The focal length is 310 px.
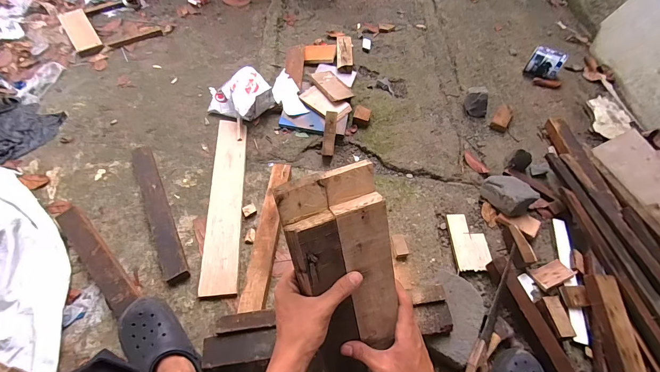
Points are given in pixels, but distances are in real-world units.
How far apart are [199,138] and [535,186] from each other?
117.4 cm

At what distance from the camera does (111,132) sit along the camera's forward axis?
115.0 cm

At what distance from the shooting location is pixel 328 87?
1210 millimetres

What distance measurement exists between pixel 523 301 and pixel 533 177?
50.1cm

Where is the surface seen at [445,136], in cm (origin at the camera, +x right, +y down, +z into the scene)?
(43.6, -18.6, 118.4)

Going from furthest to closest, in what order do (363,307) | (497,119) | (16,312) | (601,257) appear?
(497,119), (601,257), (16,312), (363,307)

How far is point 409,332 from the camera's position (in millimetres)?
413

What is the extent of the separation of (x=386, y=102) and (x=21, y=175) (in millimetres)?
1286

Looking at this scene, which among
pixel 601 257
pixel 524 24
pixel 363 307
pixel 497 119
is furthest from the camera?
pixel 524 24

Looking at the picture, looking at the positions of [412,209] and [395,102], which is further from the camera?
[395,102]

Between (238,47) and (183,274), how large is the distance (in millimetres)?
1070

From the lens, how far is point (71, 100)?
48.55 inches

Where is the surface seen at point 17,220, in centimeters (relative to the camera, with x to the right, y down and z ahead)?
(-83.6, 9.3, 84.0)

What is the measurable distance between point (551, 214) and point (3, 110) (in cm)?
199.7

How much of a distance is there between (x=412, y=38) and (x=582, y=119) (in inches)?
31.36

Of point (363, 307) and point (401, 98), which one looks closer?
point (363, 307)

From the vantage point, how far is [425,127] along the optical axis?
3.982ft

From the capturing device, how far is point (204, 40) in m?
1.474

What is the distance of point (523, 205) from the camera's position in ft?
3.012

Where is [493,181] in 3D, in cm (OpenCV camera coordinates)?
(51.4, -1.4, 98.8)

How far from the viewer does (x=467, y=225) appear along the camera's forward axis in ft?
3.210

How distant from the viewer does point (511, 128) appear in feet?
3.976

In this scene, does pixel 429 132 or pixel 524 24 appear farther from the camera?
pixel 524 24
